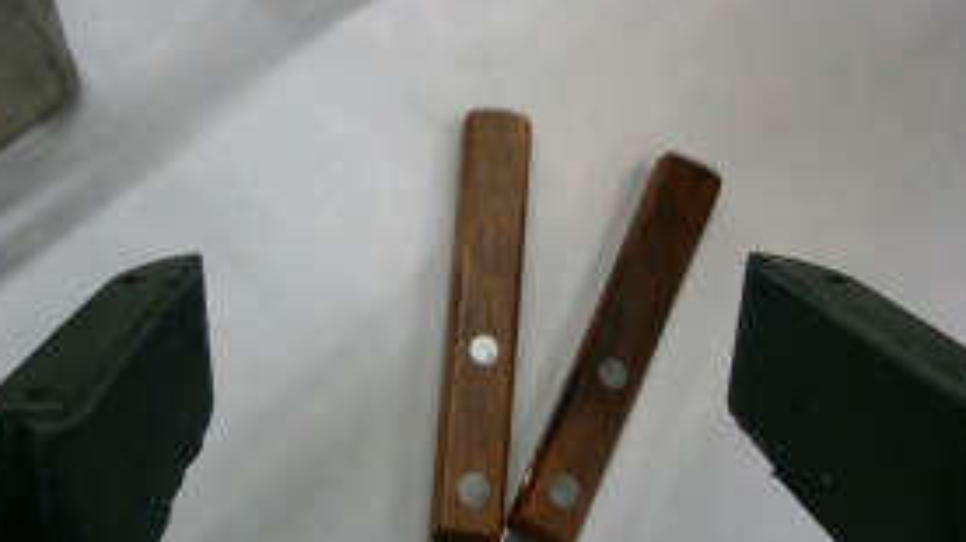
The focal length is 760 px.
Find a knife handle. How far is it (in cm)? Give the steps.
Pixel: (607, 375)
Edges: (585, 340), (647, 365)
Size in pixels = sqrt((647 - 585)**2 + (365 - 340)**2) = 67 px
Actual size ~ 1.4 cm
Distance = focal length * actual size / size in pixels = 760 * 1.4 / 67 = 15.9 cm
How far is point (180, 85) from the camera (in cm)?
18.2
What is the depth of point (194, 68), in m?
0.185
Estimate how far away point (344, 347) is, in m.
0.160
